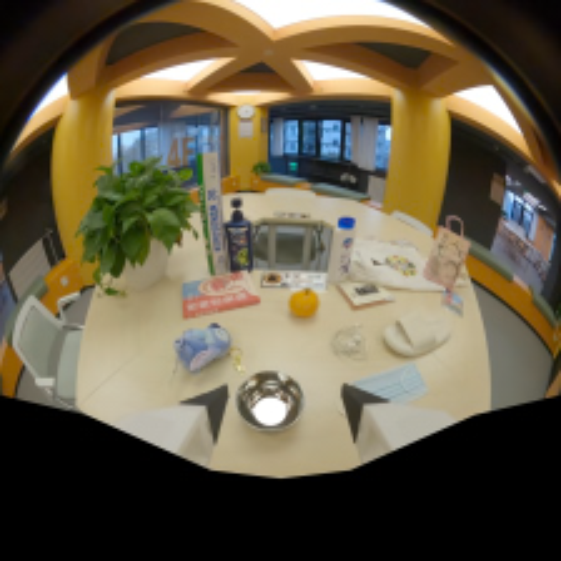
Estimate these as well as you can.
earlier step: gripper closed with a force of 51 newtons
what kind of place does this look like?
an indoor shared space with yellow pillars
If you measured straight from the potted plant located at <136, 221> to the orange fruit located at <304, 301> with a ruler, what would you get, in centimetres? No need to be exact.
~45 centimetres.
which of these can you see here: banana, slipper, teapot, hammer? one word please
slipper
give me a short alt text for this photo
a wrist camera view of a gripper over a table with a shiny metal bowl, an orange fruit, a leafy plant and other everyday items.
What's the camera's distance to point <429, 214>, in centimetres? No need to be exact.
~227 centimetres.
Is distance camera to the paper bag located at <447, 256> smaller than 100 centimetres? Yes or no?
Yes.
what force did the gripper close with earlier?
it closed with a force of 51 newtons.
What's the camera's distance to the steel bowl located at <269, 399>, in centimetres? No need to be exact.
~35 centimetres.
